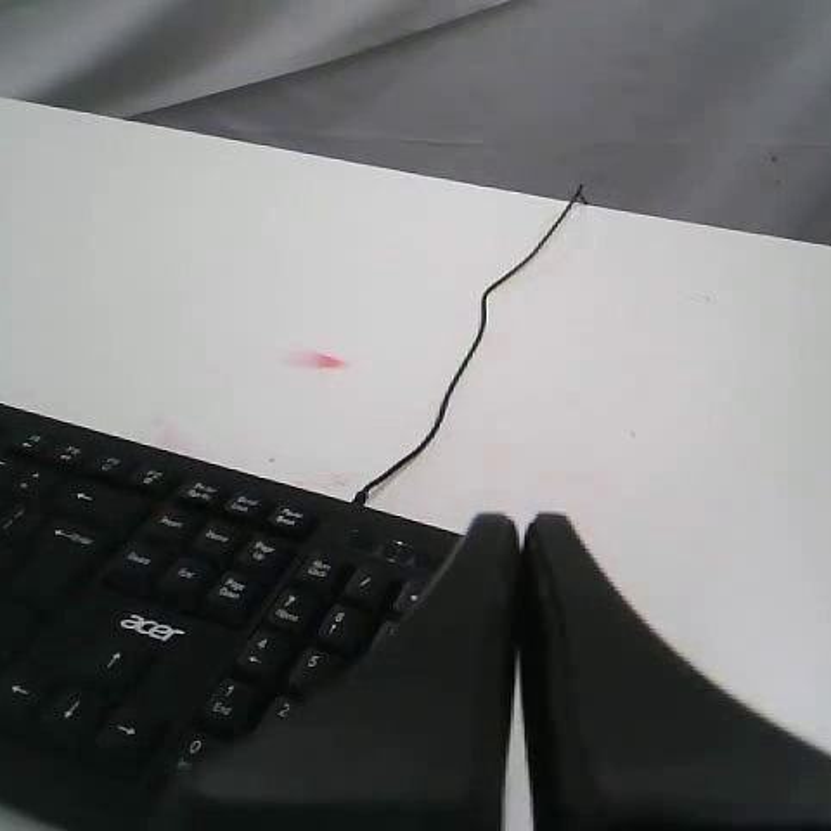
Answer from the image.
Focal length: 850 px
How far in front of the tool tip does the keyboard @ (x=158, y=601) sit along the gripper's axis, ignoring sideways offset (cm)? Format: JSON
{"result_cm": 15.2}
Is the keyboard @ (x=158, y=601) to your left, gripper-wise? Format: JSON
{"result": true}
